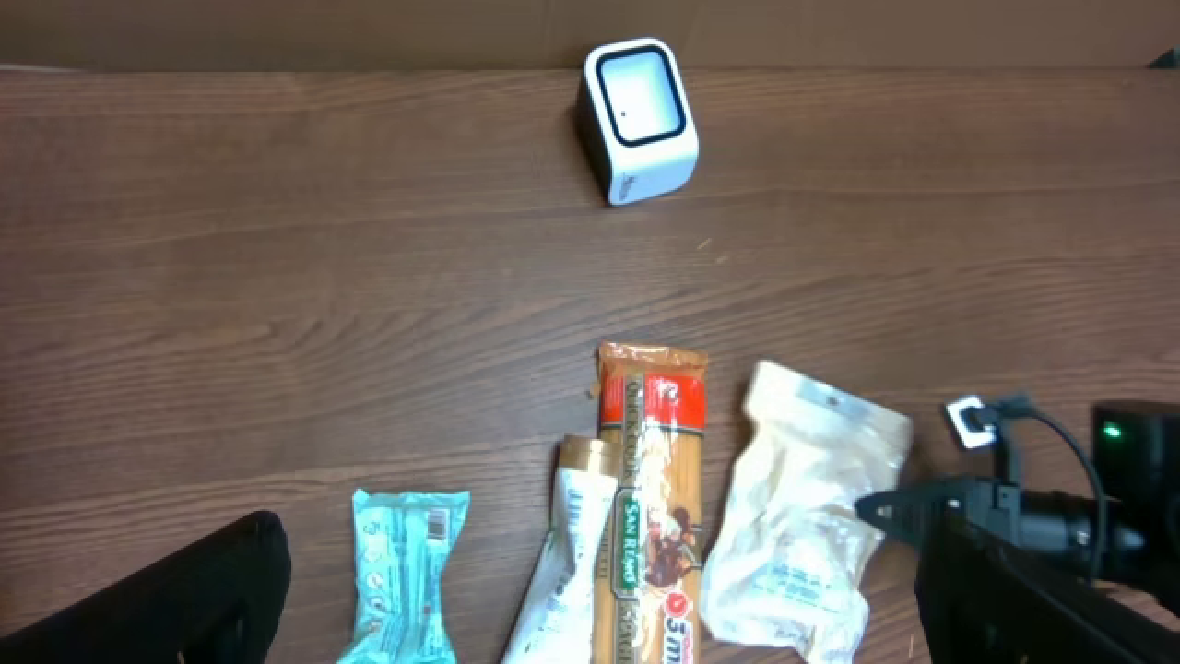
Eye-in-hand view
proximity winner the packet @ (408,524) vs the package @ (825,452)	packet
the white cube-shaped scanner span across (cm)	10.0
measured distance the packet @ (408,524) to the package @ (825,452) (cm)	34.6
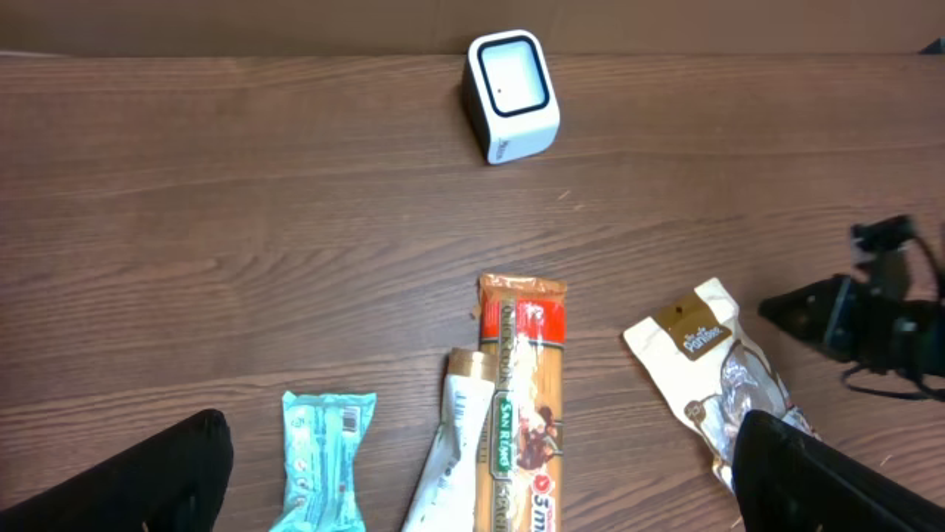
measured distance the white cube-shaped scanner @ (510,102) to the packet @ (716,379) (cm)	37.7
